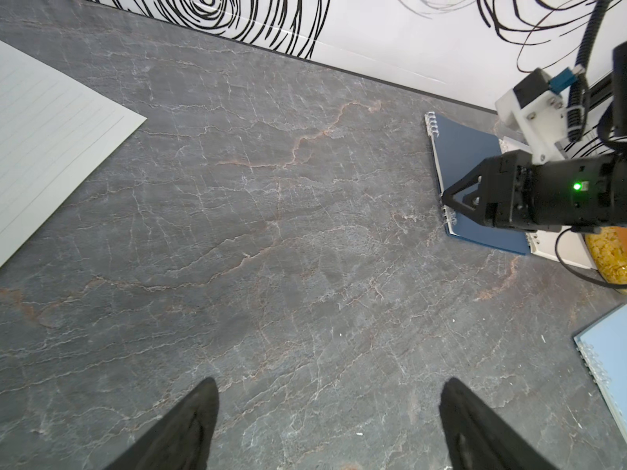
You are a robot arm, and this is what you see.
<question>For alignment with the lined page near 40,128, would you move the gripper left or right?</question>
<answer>For the lined page near 40,128, it's left.</answer>
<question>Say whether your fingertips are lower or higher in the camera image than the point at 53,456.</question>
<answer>The fingertips are higher in the camera image.</answer>
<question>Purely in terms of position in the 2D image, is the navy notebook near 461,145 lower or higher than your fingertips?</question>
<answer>In the 2D image, the navy notebook near 461,145 appears higher than the fingertips.</answer>
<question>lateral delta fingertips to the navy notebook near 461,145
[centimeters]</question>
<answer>20.8 cm to the right to line up with the navy notebook near 461,145.</answer>
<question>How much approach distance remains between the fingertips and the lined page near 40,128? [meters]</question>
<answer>The lined page near 40,128: 0.159 m.</answer>
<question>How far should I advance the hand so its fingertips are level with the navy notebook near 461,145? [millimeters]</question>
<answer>Roughly 376 mm ahead of the tips.</answer>
